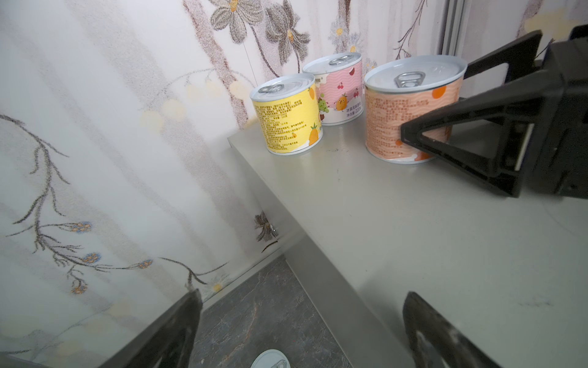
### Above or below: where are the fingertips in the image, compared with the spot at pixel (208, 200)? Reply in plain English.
The fingertips appear below the spot at pixel (208, 200) in the image.

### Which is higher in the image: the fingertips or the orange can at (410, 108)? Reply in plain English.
In the image, the orange can at (410, 108) appears higher than the fingertips.

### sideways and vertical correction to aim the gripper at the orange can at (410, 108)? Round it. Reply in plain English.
Lining the jaws up with the orange can at (410, 108) requires a translation of 0.08 meters right and 0.06 meters up.

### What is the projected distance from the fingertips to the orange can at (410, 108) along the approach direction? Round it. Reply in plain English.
The remaining forward travel before the fingers are even with the orange can at (410, 108) is 0.10 meters.

